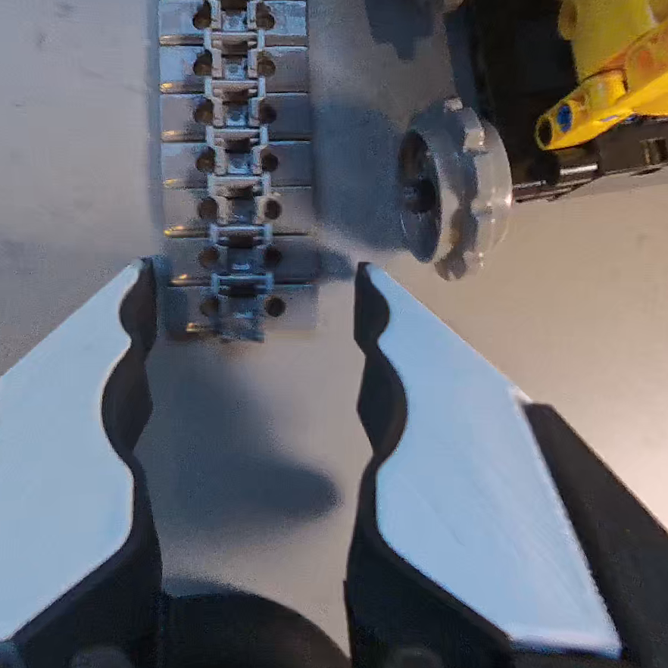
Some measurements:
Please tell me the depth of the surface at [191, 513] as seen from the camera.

15.0 centimeters

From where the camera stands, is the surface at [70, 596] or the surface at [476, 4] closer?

The surface at [70, 596]

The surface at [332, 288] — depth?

15.8 centimeters

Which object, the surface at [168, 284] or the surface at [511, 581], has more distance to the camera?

The surface at [168, 284]

